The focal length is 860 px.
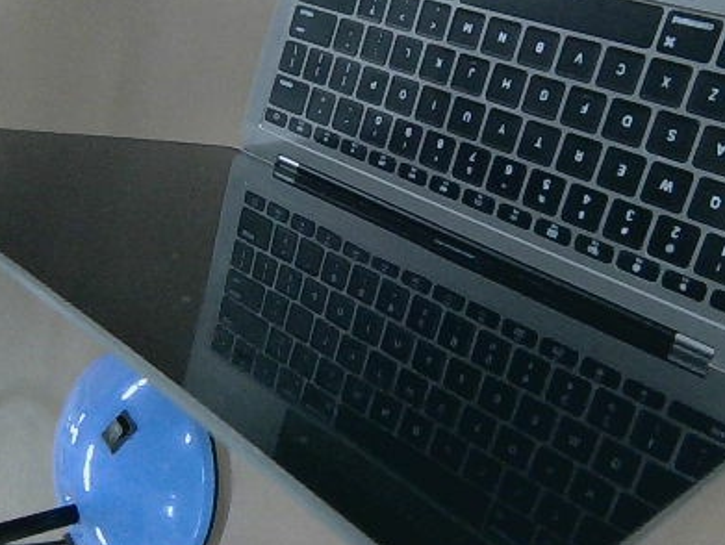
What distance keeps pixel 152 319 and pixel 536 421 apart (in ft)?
0.33

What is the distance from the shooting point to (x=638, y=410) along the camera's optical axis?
253mm

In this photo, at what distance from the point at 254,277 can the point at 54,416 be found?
376 mm

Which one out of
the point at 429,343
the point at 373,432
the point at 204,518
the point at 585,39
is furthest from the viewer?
the point at 204,518

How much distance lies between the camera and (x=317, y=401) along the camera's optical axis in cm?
19.9

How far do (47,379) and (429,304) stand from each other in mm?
389

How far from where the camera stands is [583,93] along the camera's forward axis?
0.34m

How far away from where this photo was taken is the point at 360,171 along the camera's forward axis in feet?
1.35

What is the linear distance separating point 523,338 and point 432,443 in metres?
0.10

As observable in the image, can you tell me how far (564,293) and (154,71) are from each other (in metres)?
0.30

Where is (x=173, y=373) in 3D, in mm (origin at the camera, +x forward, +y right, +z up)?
(190, -41, -22)

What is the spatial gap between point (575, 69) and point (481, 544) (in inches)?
9.15

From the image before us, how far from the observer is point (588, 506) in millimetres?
186

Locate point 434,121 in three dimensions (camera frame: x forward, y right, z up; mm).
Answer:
(385, 33, 69)

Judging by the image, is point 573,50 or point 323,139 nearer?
point 573,50

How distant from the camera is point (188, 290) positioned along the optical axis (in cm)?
24.1

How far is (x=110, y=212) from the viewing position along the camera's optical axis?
29.2 centimetres

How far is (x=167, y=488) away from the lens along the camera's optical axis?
0.49 metres

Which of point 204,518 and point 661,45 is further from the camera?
point 204,518

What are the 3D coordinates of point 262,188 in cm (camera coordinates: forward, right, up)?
(39.2, -4.6, 3.9)

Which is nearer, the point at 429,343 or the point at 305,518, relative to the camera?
the point at 429,343

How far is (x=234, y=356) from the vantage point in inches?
8.22

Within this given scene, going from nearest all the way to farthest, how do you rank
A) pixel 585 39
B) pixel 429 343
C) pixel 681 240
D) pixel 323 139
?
pixel 429 343, pixel 681 240, pixel 585 39, pixel 323 139
